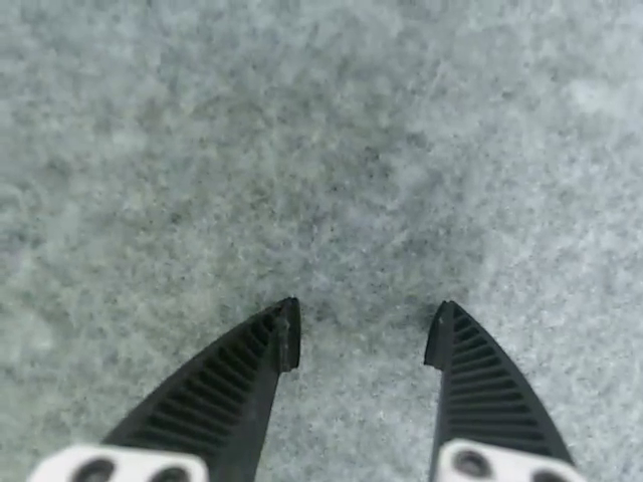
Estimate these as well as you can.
the surface at (x=454, y=103) depth value:
4.8 inches
viewer distance to the surface at (x=617, y=403):
5.3 inches
direct distance the surface at (x=616, y=345)–the surface at (x=49, y=397):
6.4 inches
the surface at (x=174, y=311) z distance from camera:
5.0 inches
straight-line distance the surface at (x=174, y=311) to the surface at (x=290, y=377):
1.5 inches
